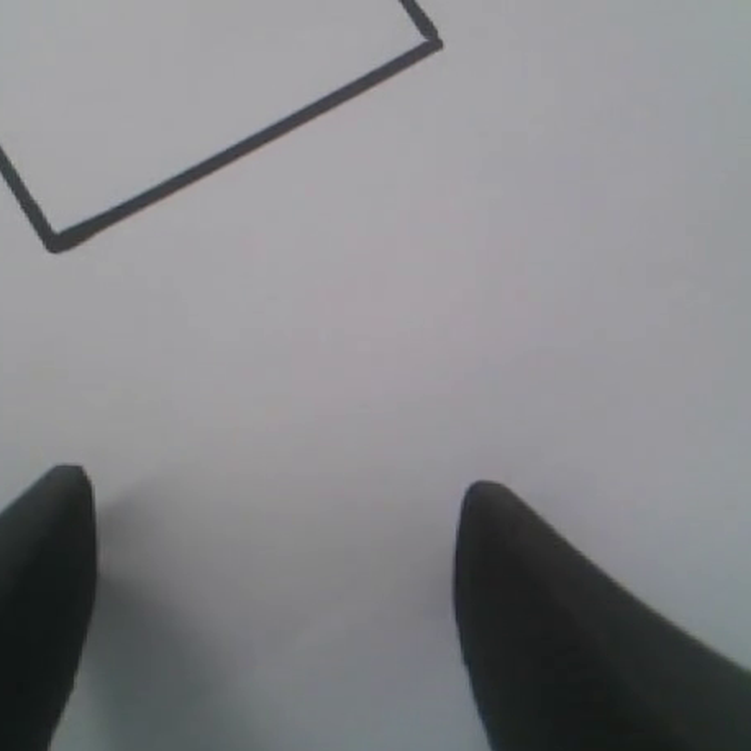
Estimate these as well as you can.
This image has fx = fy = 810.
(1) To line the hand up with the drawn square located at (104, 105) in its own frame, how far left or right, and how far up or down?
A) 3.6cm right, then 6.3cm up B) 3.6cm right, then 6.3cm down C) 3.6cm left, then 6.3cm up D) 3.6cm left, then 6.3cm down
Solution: C)
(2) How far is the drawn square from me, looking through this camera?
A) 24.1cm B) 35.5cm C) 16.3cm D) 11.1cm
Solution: C)
